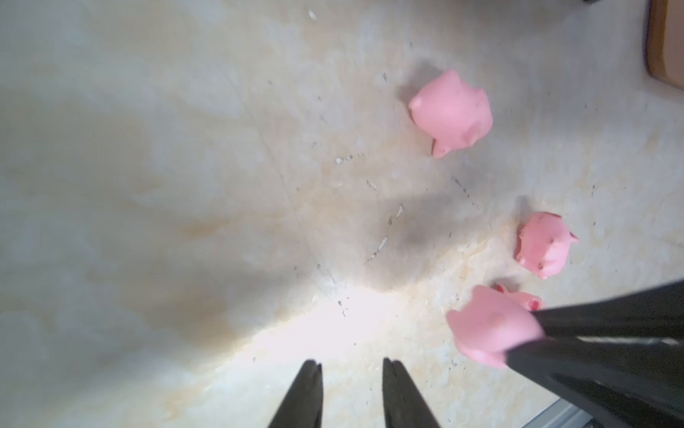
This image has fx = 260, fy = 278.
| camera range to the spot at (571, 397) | 92mm |
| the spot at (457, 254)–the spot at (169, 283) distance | 168mm |
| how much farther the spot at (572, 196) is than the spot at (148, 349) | 133mm |
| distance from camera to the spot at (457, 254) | 178mm |
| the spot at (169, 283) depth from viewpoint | 106mm |
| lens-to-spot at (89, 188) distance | 93mm |
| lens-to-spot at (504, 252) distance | 201mm |
